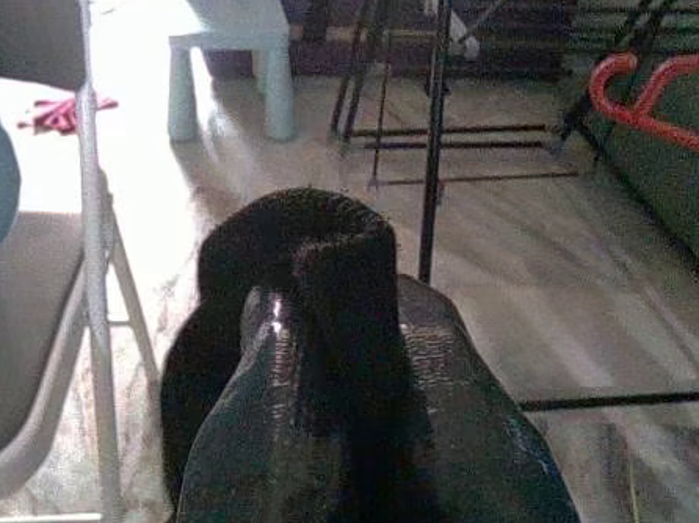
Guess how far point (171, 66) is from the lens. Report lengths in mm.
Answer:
1411 mm
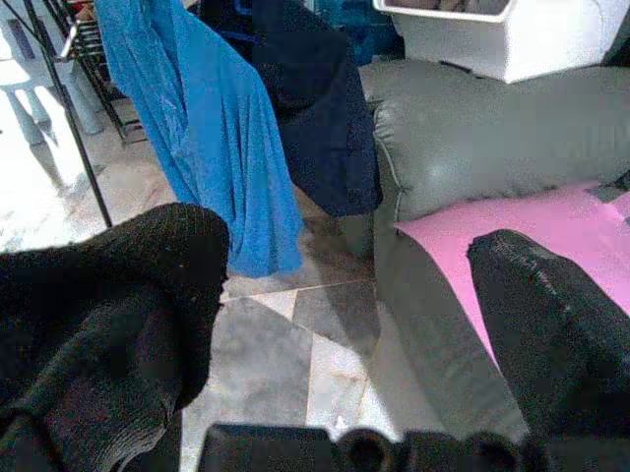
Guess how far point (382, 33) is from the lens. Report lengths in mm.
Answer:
937 mm
